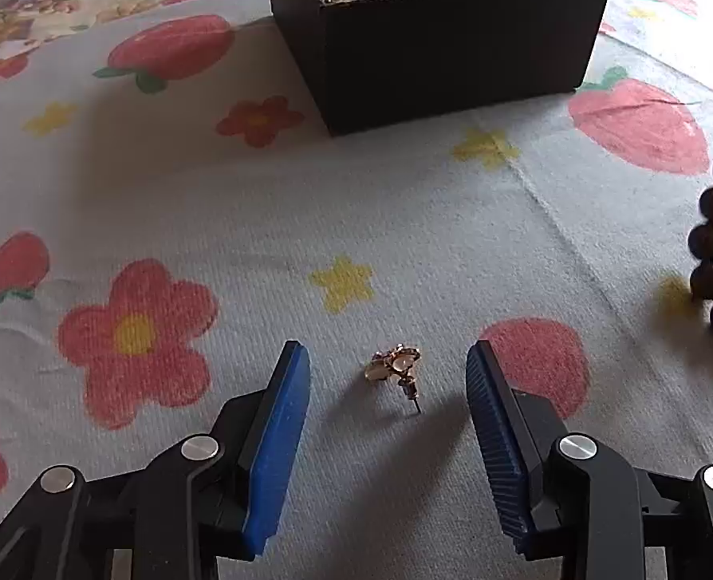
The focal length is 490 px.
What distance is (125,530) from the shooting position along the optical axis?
0.223ft

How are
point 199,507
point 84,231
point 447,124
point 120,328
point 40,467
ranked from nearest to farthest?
1. point 199,507
2. point 40,467
3. point 120,328
4. point 84,231
5. point 447,124

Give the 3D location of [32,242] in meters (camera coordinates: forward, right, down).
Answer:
(0.161, -0.127, -0.015)

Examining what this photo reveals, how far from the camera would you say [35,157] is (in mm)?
189

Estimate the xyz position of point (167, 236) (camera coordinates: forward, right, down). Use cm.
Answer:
(16.1, -6.6, -1.7)

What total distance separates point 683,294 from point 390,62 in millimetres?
134

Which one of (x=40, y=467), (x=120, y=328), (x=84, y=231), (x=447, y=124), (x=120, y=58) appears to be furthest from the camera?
(x=120, y=58)

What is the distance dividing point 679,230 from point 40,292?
0.237 metres

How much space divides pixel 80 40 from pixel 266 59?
0.146m

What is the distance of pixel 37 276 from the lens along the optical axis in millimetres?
153

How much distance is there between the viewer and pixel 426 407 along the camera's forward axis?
0.128m

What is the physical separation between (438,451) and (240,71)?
0.191 meters

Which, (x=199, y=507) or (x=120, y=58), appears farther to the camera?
(x=120, y=58)

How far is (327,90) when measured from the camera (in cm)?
16.7

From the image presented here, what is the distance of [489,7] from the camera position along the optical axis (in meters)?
0.155

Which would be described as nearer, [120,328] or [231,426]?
[231,426]

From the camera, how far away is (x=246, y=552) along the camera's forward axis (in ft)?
0.229

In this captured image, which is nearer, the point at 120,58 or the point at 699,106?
the point at 699,106

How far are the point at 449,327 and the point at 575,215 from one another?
0.220ft

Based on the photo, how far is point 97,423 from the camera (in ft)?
0.408

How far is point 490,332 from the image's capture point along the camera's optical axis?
0.139m

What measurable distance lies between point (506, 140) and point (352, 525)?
0.152 meters

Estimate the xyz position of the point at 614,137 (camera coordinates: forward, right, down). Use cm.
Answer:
(18.7, 11.3, -6.5)
